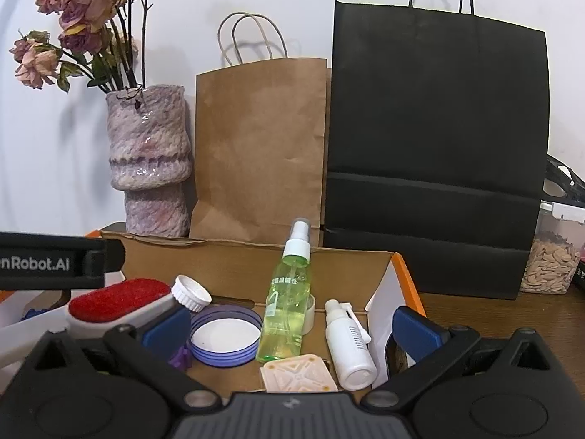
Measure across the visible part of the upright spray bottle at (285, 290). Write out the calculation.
True size ≈ 3.0 cm
Edges: (269, 288), (307, 294)
Size in the image = sqrt((307 - 269)^2 + (294 - 288)^2) = 38 px
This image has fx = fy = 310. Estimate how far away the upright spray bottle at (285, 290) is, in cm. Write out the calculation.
Distance = focal length * true size / size in the image = 310 * 3.0 / 38 = 24.5 cm
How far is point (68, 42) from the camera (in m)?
0.260
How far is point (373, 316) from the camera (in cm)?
26.6
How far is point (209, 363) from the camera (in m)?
0.227
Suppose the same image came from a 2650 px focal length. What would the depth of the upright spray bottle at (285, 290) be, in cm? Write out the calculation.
Distance = focal length * true size / size in the image = 2650 * 3.0 / 38 = 209.2 cm
